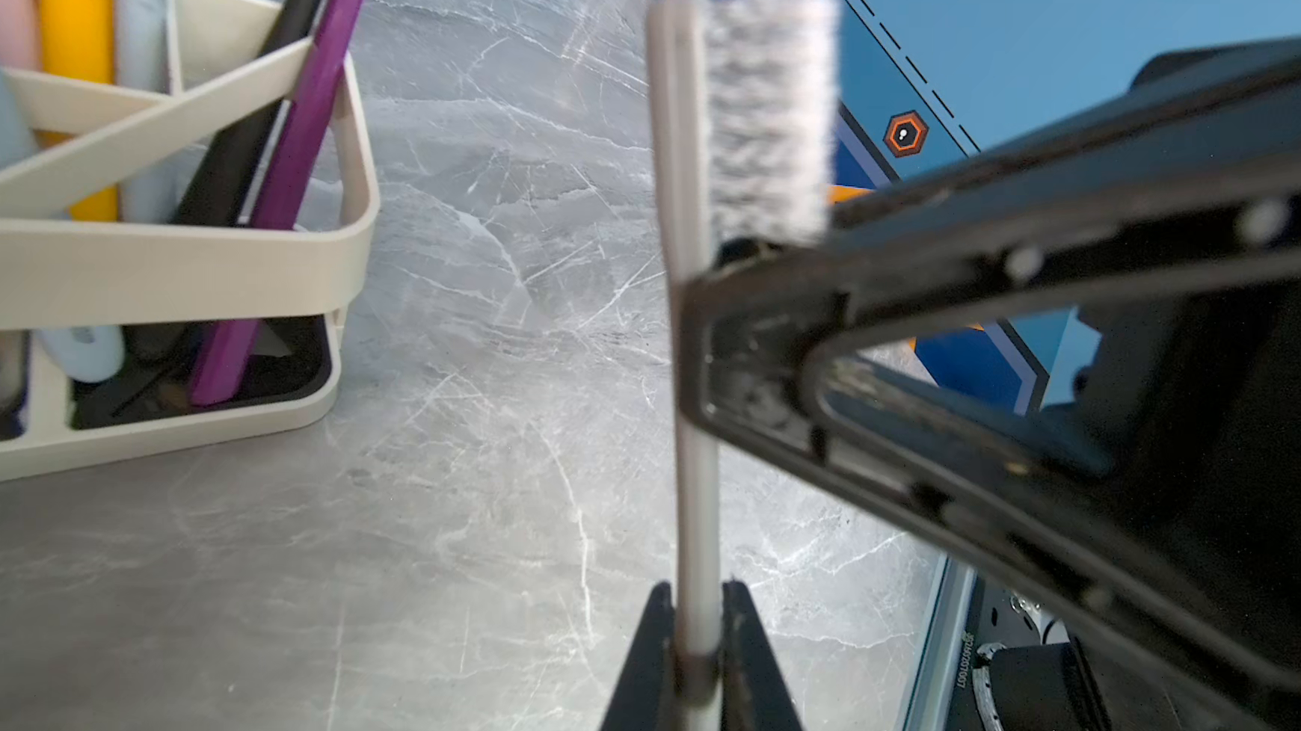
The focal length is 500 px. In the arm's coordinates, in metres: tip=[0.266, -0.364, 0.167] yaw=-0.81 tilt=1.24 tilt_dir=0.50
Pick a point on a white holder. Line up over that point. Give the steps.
White holder: at (152, 268)
Spot straight below the gripper: (464, 689)
Error right in the image: about -0.113 m
Error up in the image: about 0.057 m
Image right, in the arm's axes = (cos(yaw), sin(yaw)) = (cos(-0.81), sin(-0.81)) = (0.689, -0.724)
Image up, in the arm's axes = (-sin(yaw), cos(yaw)) = (0.724, 0.689)
Move = error right * image right + error up * image up = -0.113 * (0.689, -0.724) + 0.057 * (0.724, 0.689) = (-0.037, 0.121) m
New position = tip + move = (0.266, -0.364) + (-0.037, 0.121) = (0.229, -0.243) m
Length of the move = sqrt((-0.037)^2 + 0.121^2) = 0.127 m
Lined up already (within 0.02 m)? 0.127 >= 0.02, so no
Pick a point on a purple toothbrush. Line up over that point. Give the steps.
Purple toothbrush: at (232, 340)
Spot straight below the gripper: (464, 689)
Error right in the image: about -0.110 m
Error up in the image: about 0.081 m
Image right, in the arm's axes = (cos(yaw), sin(yaw)) = (cos(-0.81), sin(-0.81)) = (0.689, -0.724)
Image up, in the arm's axes = (-sin(yaw), cos(yaw)) = (0.724, 0.689)
Move = error right * image right + error up * image up = -0.110 * (0.689, -0.724) + 0.081 * (0.724, 0.689) = (-0.017, 0.135) m
New position = tip + move = (0.266, -0.364) + (-0.017, 0.135) = (0.249, -0.229) m
Length of the move = sqrt((-0.017)^2 + 0.135^2) = 0.136 m
Lined up already (within 0.02 m)? 0.136 >= 0.02, so no
